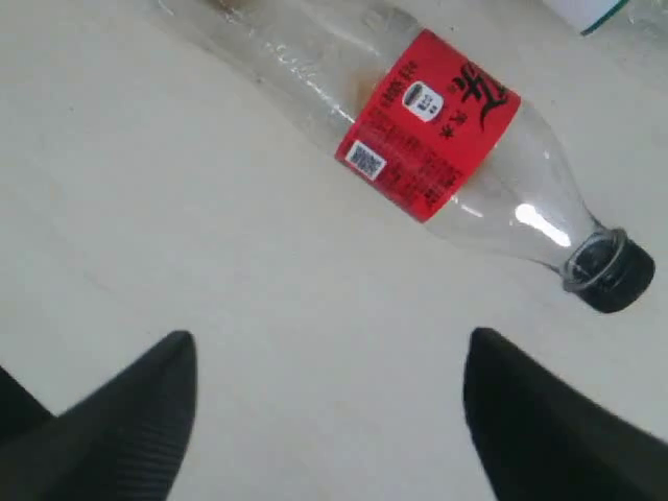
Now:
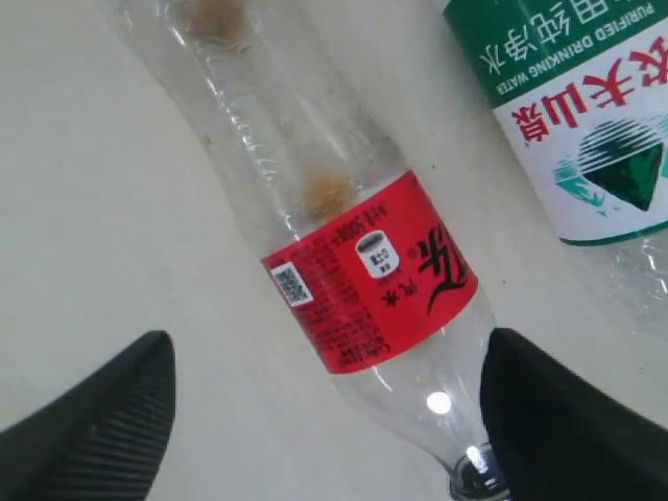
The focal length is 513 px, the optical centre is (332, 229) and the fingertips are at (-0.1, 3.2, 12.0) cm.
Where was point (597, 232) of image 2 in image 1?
[604, 7]
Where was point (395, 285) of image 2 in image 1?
[446, 120]
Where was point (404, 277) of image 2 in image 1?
[451, 110]
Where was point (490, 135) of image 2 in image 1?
out of view
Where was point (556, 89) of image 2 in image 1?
out of view
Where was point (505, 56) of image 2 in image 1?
out of view
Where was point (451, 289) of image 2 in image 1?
[496, 107]
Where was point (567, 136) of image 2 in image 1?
out of view
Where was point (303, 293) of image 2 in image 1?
[376, 162]
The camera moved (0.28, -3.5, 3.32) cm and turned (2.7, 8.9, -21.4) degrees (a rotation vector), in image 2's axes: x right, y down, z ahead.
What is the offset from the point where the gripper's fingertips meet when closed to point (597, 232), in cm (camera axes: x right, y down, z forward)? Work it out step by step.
In image 1: (604, 7)
Lens distortion: small
Without the rotation = (604, 7) rotated by (-2.7, -8.9, 21.4) degrees = (558, 140)
Shift in y = 140 - 232 = -92 px
Pixels from centre = 140 - 229 = -89 px
Depth = (focal length * move down - pixels from centre * move ahead) / shift = (513 * (-3.5) - (-89) * 3.32) / (-92) = (-1795.5 - (-295.48)) / (-92) = -1500.02 / (-92) = 16.3 cm
Right of the camera = (x - centre x) * depth / focal length = (597 - 332) * 16.3 / 513 = 8.4 cm
Down from the camera = (y - centre y) * depth / focal length = (232 - 229) * 16.3 / 513 = 0.1 cm
From the fingertips = (right, down, depth) - fingertips = (8.4, 0.1, 16.3) - (-0.1, 3.2, 12.0) = (8.5, -3.1, 4.3) cm
Would closing now pinch that exact spot? no
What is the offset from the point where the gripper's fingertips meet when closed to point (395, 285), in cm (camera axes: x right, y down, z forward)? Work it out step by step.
In image 1: (446, 120)
Lens distortion: small
Without the rotation = (446, 120) rotated by (-2.7, -8.9, 21.4) degrees = (392, 180)
Shift in y = 180 - 285 = -105 px
Pixels from centre = 180 - 229 = -49 px
Depth = (focal length * move down - pixels from centre * move ahead) / shift = (513 * (-3.5) - (-49) * 3.32) / (-105) = (-1795.5 - (-162.68)) / (-105) = -1632.82 / (-105) = 15.6 cm
Right of the camera = (x - centre x) * depth / focal length = (395 - 332) * 15.6 / 513 = 1.9 cm
Down from the camera = (y - centre y) * depth / focal length = (285 - 229) * 15.6 / 513 = 1.7 cm
From the fingertips = (right, down, depth) - fingertips = (1.9, 1.7, 15.6) - (-0.1, 3.2, 12.0) = (2.0, -1.5, 3.6) cm
Would closing now pinch that exact spot? no
